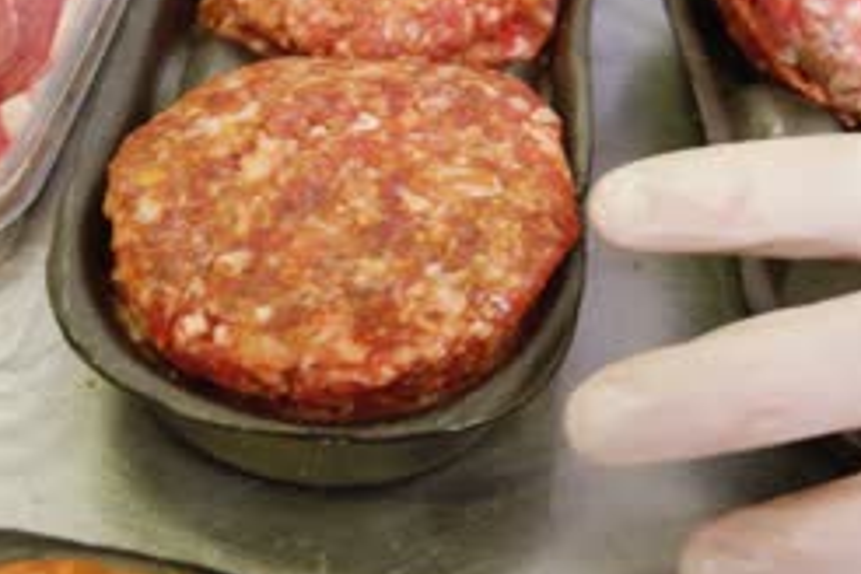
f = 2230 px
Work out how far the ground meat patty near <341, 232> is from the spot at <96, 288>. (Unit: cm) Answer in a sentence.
The distance of the ground meat patty near <341, 232> from the spot at <96, 288> is about 6 cm.

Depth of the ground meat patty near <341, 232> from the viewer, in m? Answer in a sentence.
Looking through the camera, the ground meat patty near <341, 232> is about 0.50 m away.

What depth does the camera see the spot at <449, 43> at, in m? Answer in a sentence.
The estimated depth of the spot at <449, 43> from the camera is 0.56 m.

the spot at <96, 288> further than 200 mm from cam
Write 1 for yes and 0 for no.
1

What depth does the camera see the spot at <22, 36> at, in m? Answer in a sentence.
The camera is separated from the spot at <22, 36> by 0.56 m.

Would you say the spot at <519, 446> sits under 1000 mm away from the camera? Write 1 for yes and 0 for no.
1

